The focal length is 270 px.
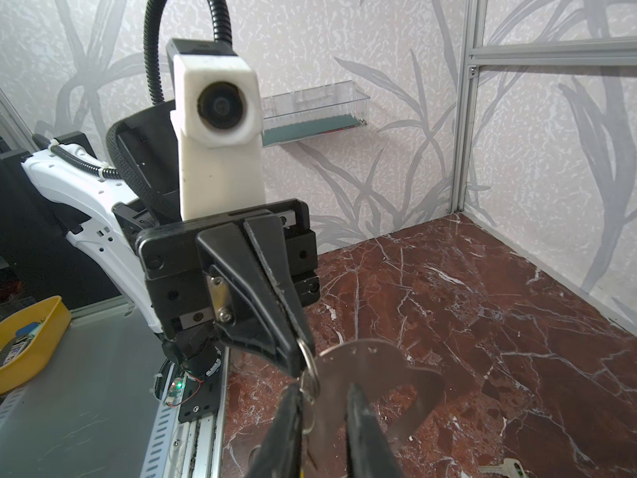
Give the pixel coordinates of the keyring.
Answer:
(375, 363)

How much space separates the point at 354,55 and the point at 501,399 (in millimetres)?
703

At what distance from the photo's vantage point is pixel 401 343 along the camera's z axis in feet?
1.70

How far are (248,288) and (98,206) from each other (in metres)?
0.28

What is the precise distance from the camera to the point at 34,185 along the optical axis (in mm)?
324

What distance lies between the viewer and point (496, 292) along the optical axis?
570 mm

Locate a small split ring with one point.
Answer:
(309, 367)

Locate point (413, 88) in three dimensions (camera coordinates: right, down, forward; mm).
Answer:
(247, -364, 695)

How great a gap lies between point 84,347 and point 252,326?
793 mm

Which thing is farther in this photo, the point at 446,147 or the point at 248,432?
the point at 446,147

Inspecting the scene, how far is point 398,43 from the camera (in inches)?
25.23

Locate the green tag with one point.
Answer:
[504, 469]

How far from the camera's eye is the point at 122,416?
0.51m

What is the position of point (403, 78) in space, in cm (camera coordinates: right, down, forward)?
(21.6, -37.8, 68.0)

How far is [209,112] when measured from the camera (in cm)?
12.2

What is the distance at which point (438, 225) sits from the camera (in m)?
0.80

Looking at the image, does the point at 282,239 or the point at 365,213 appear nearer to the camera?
the point at 282,239

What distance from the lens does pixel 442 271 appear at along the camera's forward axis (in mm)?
646

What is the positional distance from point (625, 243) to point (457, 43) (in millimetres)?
535

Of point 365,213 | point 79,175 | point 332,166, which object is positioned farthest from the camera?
point 365,213
